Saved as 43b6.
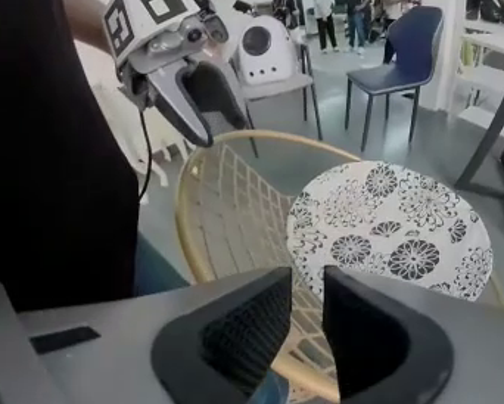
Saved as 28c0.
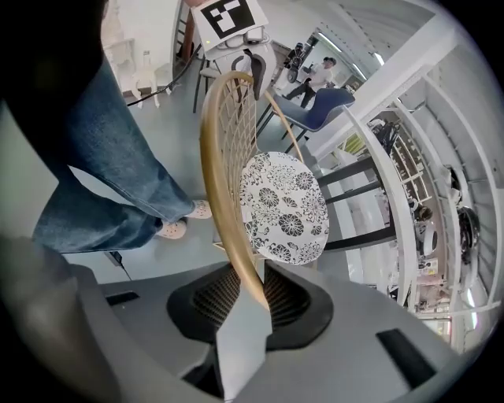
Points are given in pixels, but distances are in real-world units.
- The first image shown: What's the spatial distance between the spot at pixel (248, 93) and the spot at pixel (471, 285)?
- Approx. 122.4 cm
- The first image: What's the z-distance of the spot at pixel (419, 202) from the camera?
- Approx. 41.7 cm
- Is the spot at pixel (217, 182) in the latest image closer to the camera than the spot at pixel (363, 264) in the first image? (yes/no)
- Yes
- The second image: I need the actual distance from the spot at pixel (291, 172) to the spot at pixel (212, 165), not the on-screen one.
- Approx. 41.6 cm
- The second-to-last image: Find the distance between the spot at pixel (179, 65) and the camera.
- Approx. 21.5 cm
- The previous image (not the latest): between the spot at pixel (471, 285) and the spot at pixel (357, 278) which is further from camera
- The spot at pixel (471, 285)
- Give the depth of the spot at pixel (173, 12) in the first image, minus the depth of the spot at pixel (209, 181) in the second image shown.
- 9.8 cm
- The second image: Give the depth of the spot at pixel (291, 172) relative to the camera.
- Approx. 44.6 cm
